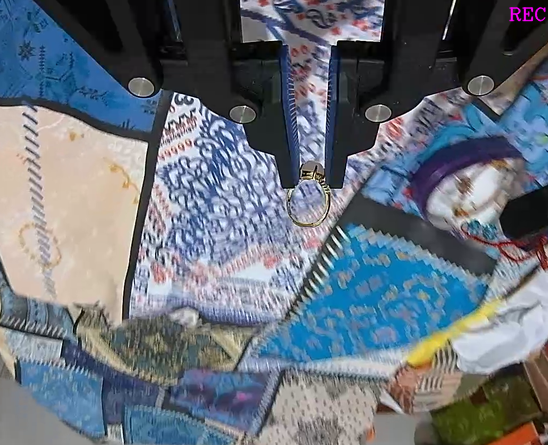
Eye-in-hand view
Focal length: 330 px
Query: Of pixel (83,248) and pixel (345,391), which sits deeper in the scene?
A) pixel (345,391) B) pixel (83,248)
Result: A) pixel (345,391)
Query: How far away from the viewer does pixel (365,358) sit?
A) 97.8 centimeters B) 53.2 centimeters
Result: B) 53.2 centimeters
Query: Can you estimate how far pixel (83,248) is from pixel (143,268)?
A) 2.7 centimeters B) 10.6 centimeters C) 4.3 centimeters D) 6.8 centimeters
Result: D) 6.8 centimeters
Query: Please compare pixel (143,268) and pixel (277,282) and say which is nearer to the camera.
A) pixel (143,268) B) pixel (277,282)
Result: A) pixel (143,268)
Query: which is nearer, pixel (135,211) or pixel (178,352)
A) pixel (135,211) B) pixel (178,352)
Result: A) pixel (135,211)
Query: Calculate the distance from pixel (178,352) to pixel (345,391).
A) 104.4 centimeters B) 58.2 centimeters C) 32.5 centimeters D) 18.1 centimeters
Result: C) 32.5 centimeters
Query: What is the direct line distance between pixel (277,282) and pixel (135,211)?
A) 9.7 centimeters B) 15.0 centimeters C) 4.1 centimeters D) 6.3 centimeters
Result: B) 15.0 centimeters
